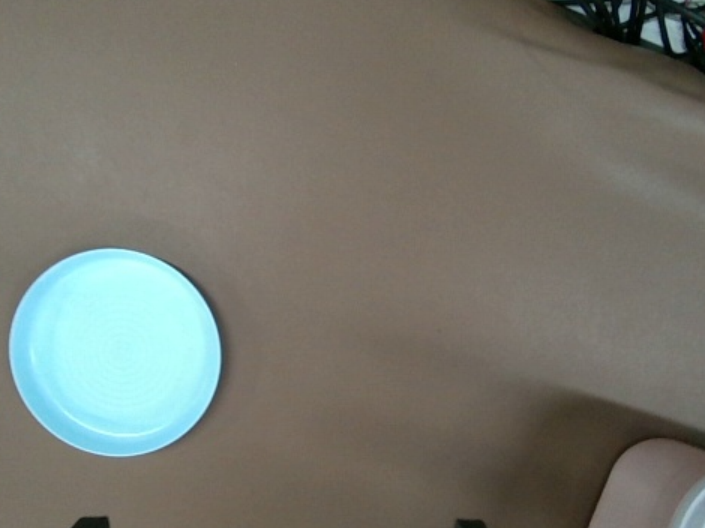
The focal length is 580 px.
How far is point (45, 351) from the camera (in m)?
0.518
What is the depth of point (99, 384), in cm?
52.4
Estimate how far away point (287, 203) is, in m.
0.514
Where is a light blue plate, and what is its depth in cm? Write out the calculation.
Pixel: (114, 339)
Opposite edges: (9, 352), (219, 352)
Span in the image = 219 - 9 = 210 px
Real span ~ 18.5 cm
Depth = focal length * real span / span in the image = 580 * 18.5 / 210 = 51.1 cm
